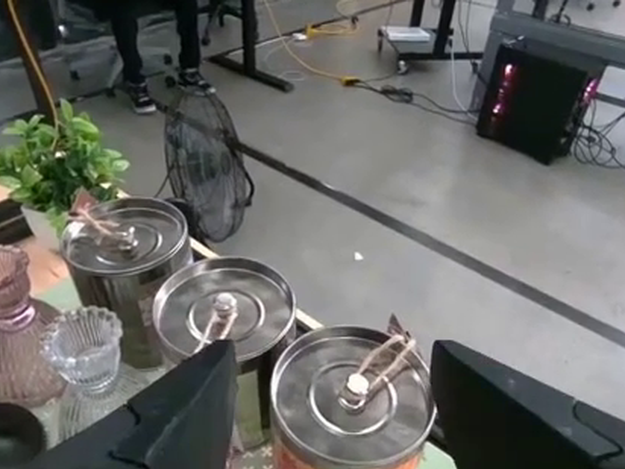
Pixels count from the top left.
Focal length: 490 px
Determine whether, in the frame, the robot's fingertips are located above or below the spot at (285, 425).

above

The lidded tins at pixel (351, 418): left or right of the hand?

right

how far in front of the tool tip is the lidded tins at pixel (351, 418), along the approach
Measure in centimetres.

8.5

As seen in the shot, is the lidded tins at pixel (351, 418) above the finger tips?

no

